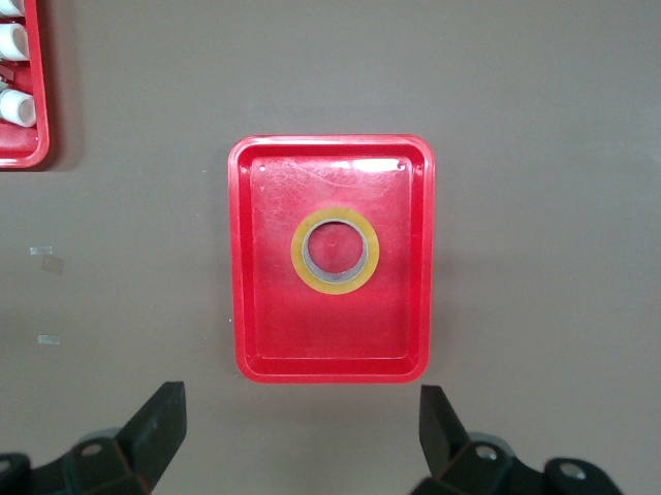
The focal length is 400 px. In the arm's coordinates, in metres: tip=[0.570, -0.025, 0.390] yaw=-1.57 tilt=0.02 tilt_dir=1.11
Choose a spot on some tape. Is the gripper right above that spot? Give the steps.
Tape: pixel (335, 252)
Going straight down, the gripper lands at: (328, 262)
Error right in the image ~ 0.010 m
Error up in the image ~ 0.014 m
Image right, in the arm's axes = (cos(yaw), sin(yaw)) = (cos(-1.57), sin(-1.57)) = (0.001, -1.000)
Image up, in the arm's axes = (-sin(yaw), cos(yaw)) = (1.000, 0.001)
Move = error right * image right + error up * image up = 0.010 * (0.001, -1.000) + 0.014 * (1.000, 0.001) = (0.014, -0.010) m
Goal = tip + move = (0.570, -0.025) + (0.014, -0.010) = (0.584, -0.035) m
Distance to move = sqrt(0.014**2 + (-0.010)**2) = 0.017 m
Lined up (within 0.02 m)? 0.017 < 0.02, so yes
